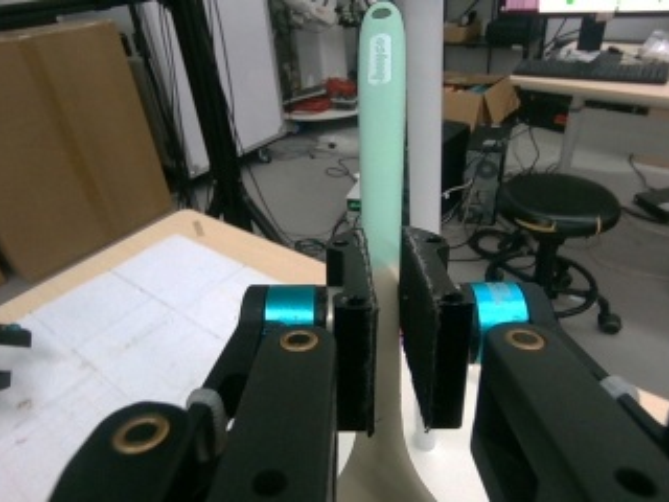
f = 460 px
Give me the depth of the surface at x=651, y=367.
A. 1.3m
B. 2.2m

A. 1.3m

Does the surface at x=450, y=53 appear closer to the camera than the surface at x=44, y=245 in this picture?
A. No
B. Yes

A. No

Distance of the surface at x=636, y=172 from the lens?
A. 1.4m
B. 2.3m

B. 2.3m

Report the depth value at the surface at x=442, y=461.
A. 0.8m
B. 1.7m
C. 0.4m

C. 0.4m

